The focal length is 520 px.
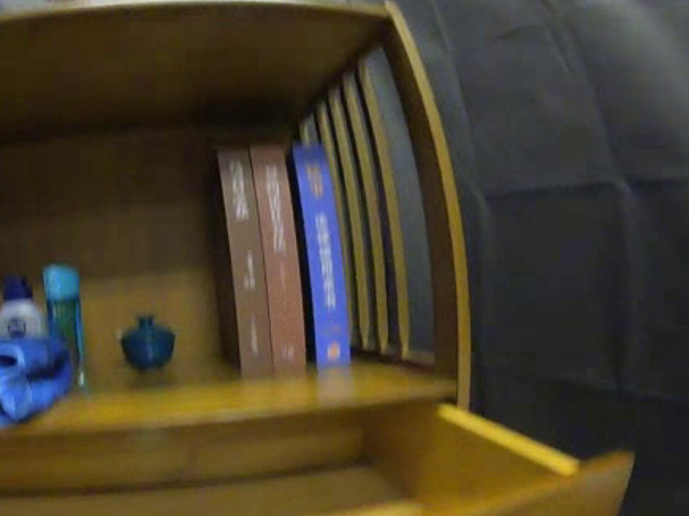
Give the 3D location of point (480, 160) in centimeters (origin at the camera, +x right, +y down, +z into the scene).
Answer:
(30.7, -24.4, 108.7)

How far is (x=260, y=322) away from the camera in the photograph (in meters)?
0.55

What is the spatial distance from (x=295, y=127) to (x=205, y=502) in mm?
602

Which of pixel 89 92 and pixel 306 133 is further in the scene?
pixel 306 133

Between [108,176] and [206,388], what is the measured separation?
398 mm

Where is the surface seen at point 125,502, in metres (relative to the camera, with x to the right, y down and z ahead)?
(-0.189, 0.258, 0.394)

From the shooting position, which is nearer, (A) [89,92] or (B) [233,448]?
(B) [233,448]

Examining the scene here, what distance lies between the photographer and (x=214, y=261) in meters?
0.68

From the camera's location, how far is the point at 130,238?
65.8cm

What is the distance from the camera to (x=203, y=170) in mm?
710

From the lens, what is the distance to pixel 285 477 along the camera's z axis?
479 mm

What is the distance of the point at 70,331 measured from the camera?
498 mm

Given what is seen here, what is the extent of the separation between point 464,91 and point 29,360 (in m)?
1.08

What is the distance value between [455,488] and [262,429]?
0.21 meters

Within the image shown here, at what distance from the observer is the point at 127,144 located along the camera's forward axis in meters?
0.68

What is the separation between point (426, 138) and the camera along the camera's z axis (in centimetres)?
44.0
